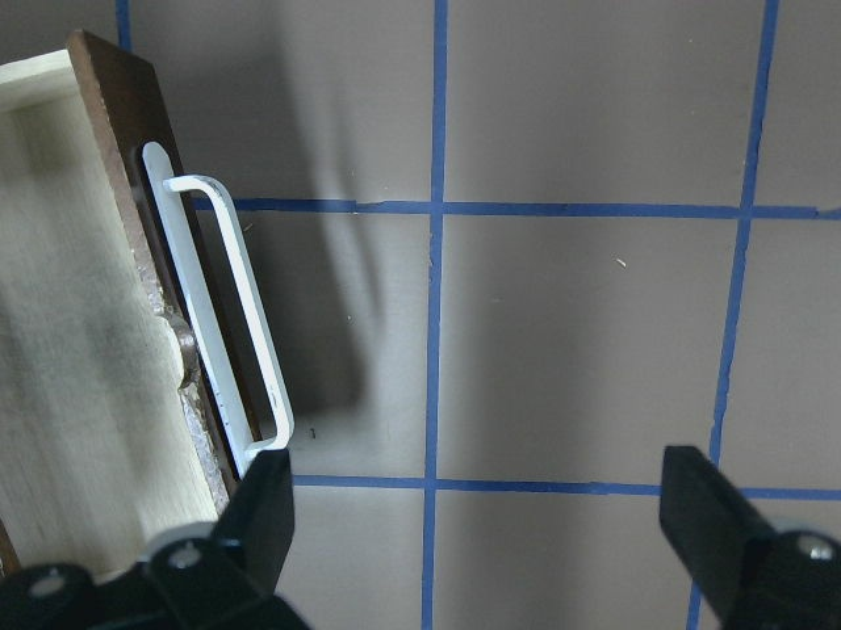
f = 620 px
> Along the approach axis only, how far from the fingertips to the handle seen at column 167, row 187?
7.1 inches.
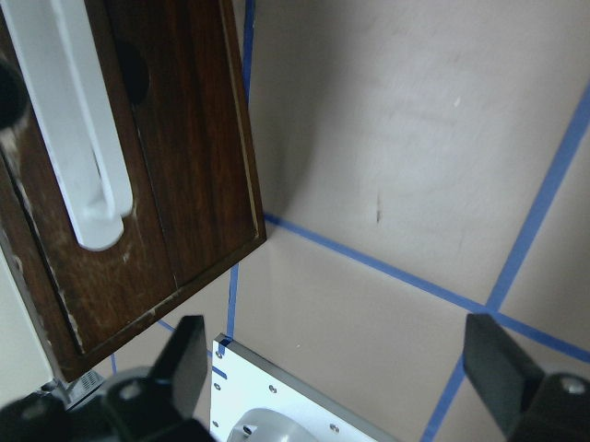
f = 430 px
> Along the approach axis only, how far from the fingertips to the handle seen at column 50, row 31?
2.9 inches.
